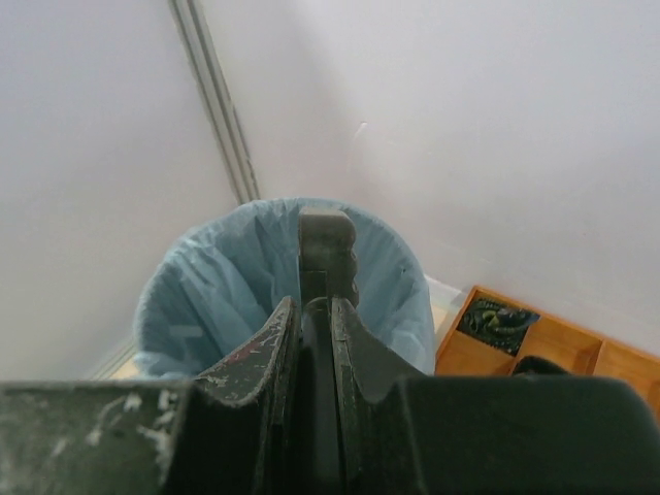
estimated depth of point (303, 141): 61.9 cm.
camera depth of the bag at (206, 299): 38.8 cm.
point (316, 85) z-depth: 53.1 cm.
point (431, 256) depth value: 62.5 cm.
